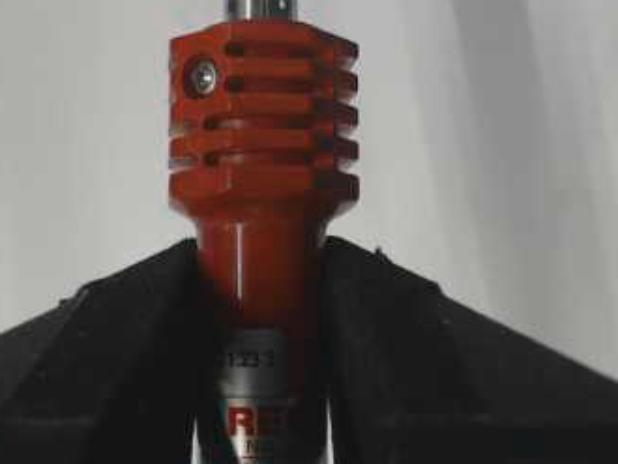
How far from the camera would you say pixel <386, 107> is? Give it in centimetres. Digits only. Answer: 21.8
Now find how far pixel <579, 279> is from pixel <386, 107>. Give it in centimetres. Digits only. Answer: 4.7
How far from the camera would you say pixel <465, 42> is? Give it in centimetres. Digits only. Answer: 21.7
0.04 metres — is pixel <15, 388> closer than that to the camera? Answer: no
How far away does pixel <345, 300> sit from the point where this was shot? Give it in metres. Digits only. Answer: 0.125
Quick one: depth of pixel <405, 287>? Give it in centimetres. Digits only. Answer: 12.3
